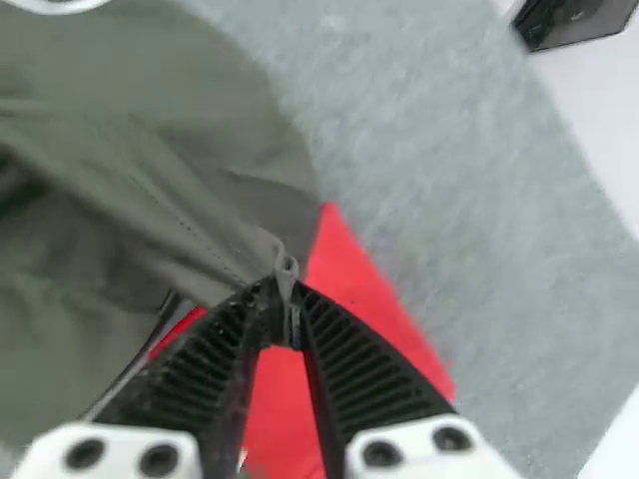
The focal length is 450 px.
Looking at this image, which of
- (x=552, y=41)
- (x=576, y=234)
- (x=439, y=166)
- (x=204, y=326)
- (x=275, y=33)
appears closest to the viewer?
(x=204, y=326)

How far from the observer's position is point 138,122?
0.229 metres

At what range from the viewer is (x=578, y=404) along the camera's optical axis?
420 mm

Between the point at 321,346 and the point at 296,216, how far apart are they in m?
0.167

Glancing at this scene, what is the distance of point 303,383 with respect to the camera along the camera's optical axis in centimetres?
28.2

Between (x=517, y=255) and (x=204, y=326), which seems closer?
(x=204, y=326)

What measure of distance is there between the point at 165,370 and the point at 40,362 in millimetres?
178

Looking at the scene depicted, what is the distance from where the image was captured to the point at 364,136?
0.303 meters

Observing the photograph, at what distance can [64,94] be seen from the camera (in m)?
0.220

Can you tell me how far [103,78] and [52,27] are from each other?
3.6 cm

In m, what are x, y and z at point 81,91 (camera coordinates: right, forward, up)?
(-0.113, 0.222, 0.070)

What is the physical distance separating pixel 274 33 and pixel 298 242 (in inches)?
4.97

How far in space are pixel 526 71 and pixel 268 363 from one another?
288 mm

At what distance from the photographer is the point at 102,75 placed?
22.7 centimetres

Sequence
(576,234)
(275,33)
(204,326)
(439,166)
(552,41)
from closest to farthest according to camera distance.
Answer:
(204,326), (275,33), (439,166), (576,234), (552,41)

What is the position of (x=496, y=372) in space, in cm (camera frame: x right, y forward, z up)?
(15.1, 37.7, -11.5)

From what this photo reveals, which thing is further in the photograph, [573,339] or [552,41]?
[552,41]

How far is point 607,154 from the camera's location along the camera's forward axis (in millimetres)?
672

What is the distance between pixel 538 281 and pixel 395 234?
5.81 inches

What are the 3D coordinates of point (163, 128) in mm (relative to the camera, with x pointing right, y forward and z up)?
(-77, 233, 54)

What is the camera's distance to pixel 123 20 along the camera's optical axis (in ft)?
0.774

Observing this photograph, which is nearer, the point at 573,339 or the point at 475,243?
the point at 475,243

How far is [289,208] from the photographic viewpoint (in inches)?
10.40
